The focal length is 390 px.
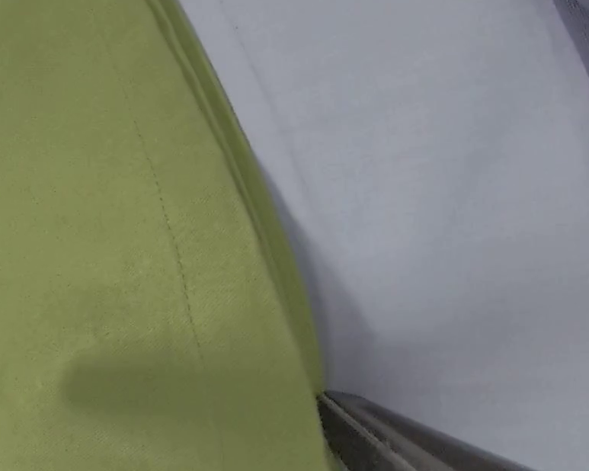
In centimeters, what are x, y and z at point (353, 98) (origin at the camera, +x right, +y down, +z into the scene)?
(1.5, -3.2, 9.5)

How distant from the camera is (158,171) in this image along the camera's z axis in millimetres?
98

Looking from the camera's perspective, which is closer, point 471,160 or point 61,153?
point 471,160

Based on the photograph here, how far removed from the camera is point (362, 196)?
0.09 meters

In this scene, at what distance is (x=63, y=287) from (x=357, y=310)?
3.09 inches

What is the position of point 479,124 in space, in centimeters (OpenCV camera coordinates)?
(4.1, -2.2, 8.6)

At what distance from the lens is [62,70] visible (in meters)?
0.12

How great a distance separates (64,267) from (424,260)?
93 millimetres

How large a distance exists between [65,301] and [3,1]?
0.15 metres

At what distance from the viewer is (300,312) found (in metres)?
0.09

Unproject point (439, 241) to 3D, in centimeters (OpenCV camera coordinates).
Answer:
(3.1, 0.1, 8.7)

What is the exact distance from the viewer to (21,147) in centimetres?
11.3

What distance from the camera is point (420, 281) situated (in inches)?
3.46

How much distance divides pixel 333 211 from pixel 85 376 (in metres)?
0.07

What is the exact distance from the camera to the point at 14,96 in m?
0.12

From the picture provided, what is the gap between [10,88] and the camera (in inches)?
4.77

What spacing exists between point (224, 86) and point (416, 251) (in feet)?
0.21

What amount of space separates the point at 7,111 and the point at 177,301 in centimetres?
10.6

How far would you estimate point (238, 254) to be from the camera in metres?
0.09
